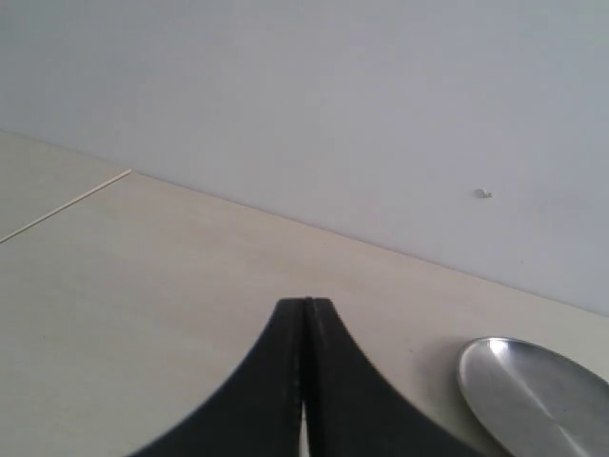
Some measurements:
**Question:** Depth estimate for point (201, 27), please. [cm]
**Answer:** Roughly 62.5 cm from the viewpoint.

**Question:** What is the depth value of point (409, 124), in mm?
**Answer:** 625 mm, roughly.

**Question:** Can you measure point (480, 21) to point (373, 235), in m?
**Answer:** Just about 0.319 m.

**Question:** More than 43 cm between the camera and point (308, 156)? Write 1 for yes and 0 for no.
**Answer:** 1

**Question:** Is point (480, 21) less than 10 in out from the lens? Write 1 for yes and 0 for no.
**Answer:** 0

